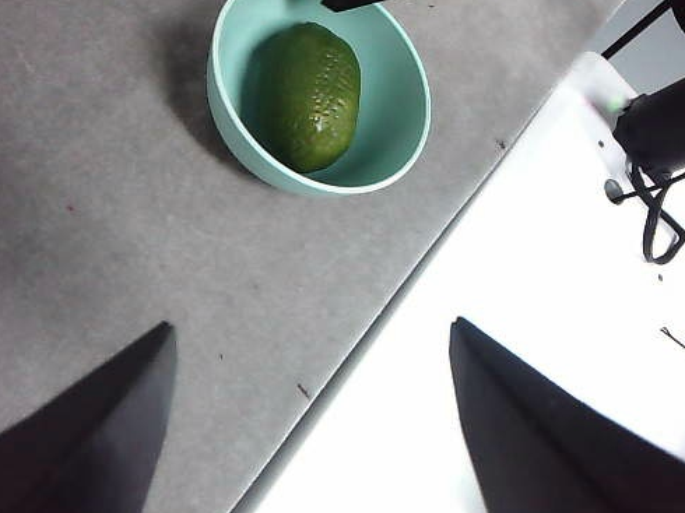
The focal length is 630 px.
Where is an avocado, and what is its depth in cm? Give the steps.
Pixel: (309, 97)
Edge pixels: (257, 97), (358, 97)
Span in pixels = 358 - 257 = 101 px
Actual span ~ 5.2 cm
Depth = focal length * actual span / span in pixels = 630 * 5.2 / 101 = 32.4 cm
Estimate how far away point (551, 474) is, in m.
0.080
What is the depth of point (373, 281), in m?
0.354
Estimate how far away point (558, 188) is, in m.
0.447
